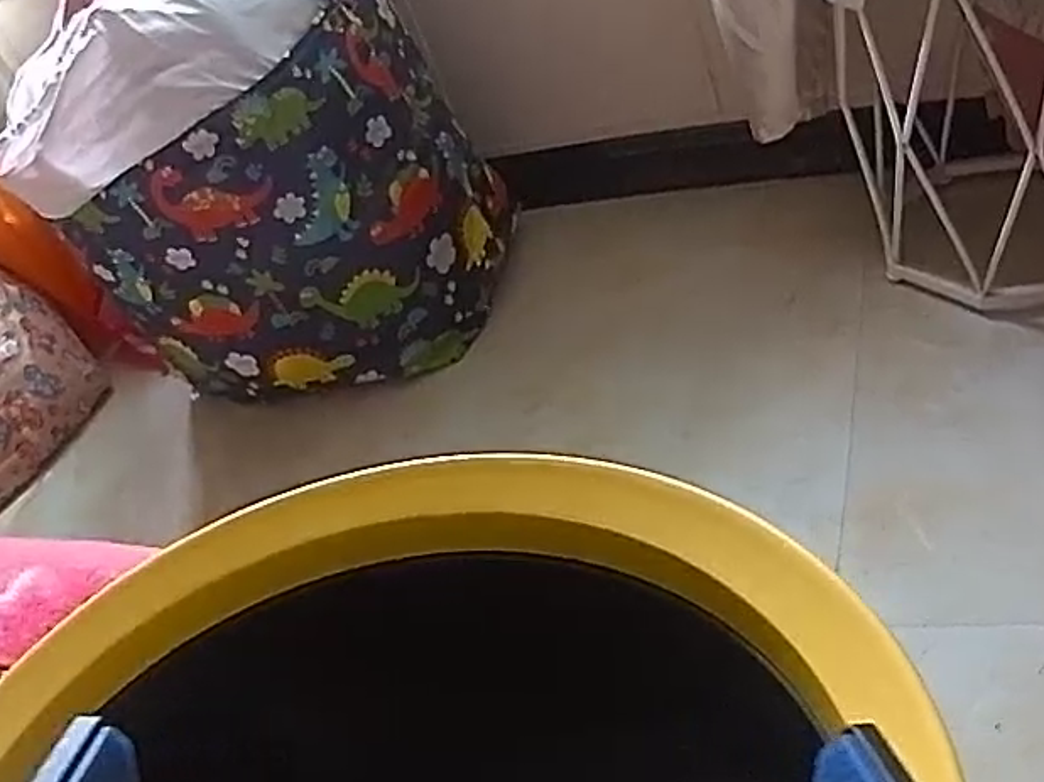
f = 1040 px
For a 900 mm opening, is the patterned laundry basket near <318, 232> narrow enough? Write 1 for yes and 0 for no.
1

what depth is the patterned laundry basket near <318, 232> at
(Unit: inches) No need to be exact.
Around 46 in.

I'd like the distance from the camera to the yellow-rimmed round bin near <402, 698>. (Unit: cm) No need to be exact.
It's 32 cm away.

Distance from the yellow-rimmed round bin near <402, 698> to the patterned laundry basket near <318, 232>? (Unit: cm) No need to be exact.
That's roughly 94 cm.

